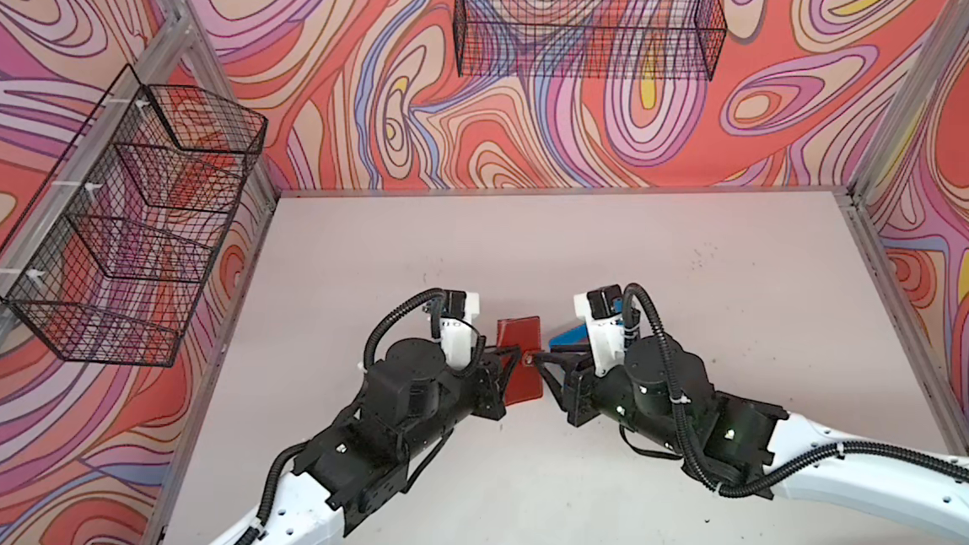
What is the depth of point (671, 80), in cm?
111.6
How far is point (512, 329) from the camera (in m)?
0.752
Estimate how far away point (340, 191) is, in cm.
127.9
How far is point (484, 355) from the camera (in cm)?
68.2
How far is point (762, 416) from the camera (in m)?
0.578
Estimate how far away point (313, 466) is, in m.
0.547
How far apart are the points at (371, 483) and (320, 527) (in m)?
0.054
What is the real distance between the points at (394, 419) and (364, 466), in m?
0.047
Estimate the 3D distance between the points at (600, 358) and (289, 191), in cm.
87.9
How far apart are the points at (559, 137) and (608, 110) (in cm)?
11.0
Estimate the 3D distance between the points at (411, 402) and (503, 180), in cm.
75.3
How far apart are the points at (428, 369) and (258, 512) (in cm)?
17.7
